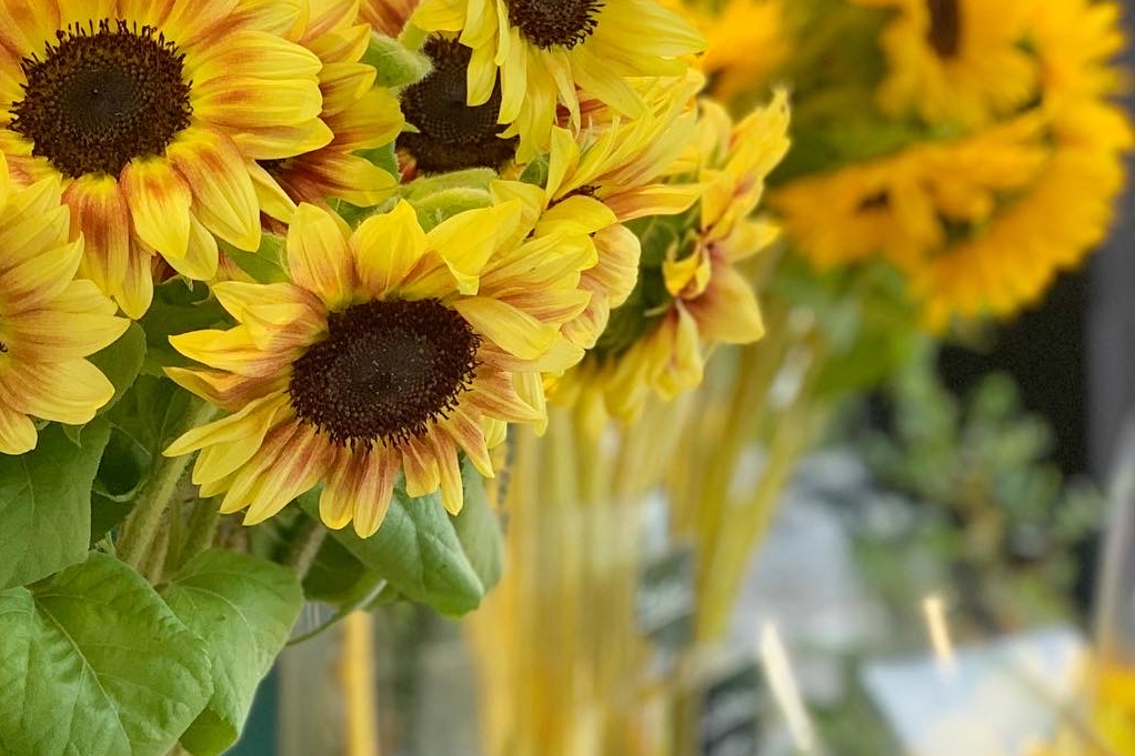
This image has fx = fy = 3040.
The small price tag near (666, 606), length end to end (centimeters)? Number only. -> 5.8
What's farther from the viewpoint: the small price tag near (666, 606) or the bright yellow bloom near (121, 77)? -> small price tag
